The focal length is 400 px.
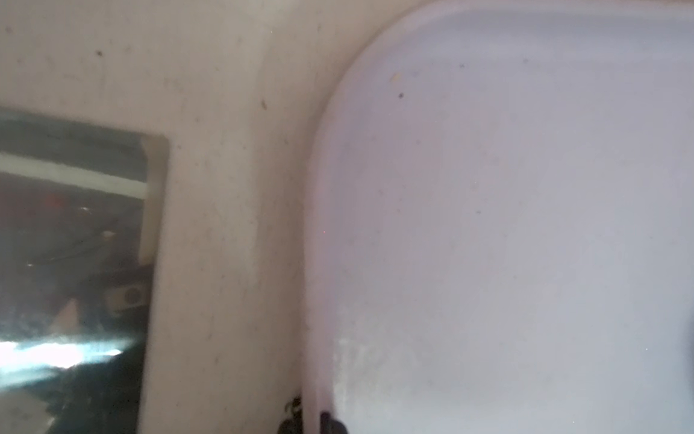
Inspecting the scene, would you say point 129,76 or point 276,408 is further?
point 276,408

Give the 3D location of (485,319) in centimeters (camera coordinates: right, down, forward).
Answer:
(3.4, 2.4, 10.5)

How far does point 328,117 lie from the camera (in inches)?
3.21

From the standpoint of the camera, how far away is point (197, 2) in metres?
0.070

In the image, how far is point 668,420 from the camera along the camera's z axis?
0.433 feet

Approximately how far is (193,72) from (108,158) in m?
0.022

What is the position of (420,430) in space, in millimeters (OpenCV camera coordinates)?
(18, 52, 107)

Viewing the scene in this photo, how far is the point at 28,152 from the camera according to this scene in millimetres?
66

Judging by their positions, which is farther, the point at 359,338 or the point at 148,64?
the point at 359,338

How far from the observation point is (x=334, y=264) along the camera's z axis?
3.51 inches

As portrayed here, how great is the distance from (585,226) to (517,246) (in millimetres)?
19

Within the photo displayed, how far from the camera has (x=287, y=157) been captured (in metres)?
0.081

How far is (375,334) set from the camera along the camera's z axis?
97 mm

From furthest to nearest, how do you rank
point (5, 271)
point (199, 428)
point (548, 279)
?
point (548, 279)
point (199, 428)
point (5, 271)

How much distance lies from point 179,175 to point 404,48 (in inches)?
2.00

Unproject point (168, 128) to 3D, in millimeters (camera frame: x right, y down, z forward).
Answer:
(-34, -16, 73)

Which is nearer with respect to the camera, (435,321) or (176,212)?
(176,212)

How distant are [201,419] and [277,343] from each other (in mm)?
23

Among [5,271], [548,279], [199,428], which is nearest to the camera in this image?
[5,271]

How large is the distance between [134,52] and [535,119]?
85 mm

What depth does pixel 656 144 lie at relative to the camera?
0.360 ft

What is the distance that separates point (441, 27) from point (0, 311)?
3.93 inches

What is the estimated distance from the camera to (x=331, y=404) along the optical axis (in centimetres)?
9.6
